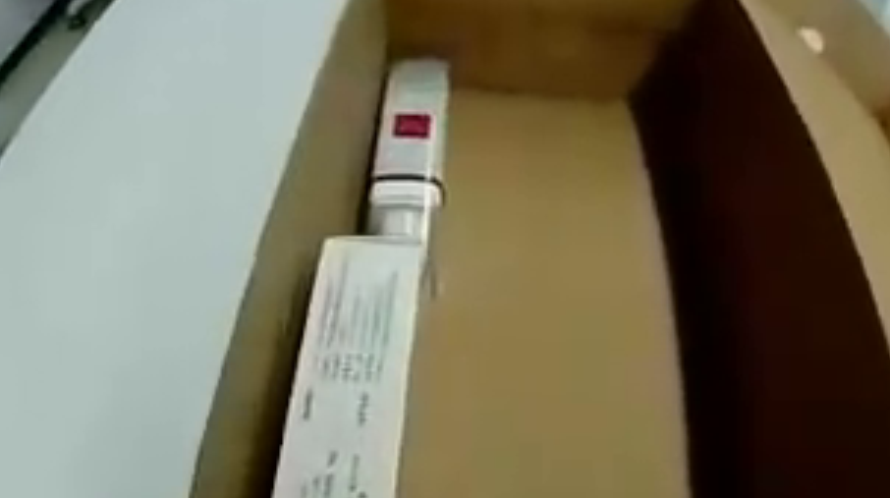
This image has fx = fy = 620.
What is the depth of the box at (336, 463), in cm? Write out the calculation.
Real span ≈ 2.6 cm
Opposite edges: (279, 458), (396, 470)
Span in pixels = sqrt((396 - 279)^2 + (470 - 458)^2) = 118 px
Distance from the camera = focal length * real span / span in pixels = 620 * 2.6 / 118 = 13.7 cm
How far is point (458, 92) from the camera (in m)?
0.305
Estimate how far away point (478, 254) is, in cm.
24.4
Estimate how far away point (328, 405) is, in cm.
14.1
